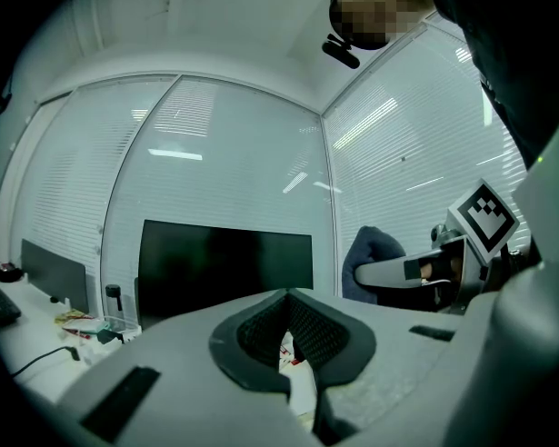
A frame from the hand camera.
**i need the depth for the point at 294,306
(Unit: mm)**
~95 millimetres.

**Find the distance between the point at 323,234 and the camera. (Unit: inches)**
~33.6 inches.

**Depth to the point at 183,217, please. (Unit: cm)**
~56.4 centimetres.

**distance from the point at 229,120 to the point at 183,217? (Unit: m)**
~0.661 metres.

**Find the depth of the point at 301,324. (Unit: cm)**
~8.5 centimetres.

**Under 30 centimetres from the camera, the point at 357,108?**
No.

